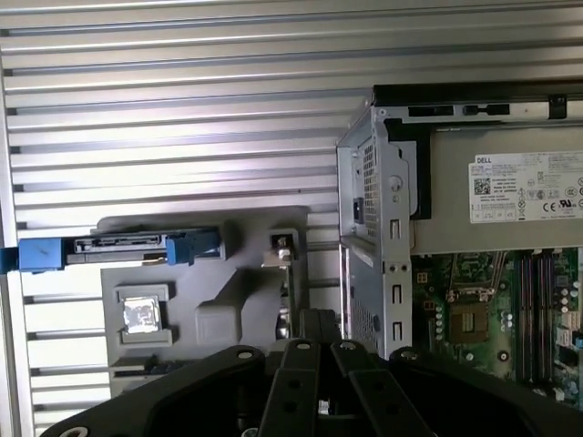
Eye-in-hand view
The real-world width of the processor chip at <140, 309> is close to 36 mm.
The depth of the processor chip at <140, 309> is 363 mm.
